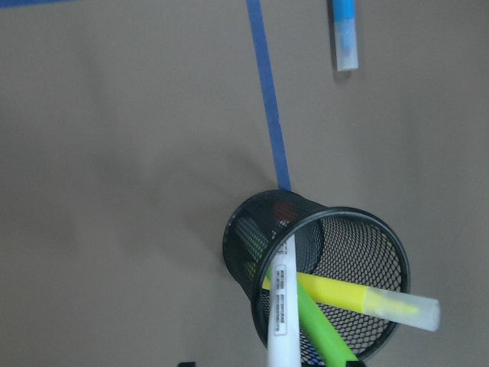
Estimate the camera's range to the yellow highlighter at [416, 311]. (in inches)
7.1 in

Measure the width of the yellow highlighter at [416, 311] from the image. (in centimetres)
1.5 cm

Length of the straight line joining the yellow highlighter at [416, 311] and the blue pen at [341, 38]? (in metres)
0.192 m

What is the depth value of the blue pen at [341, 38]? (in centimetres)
26.2 cm

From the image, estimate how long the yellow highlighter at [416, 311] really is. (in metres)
0.072 m

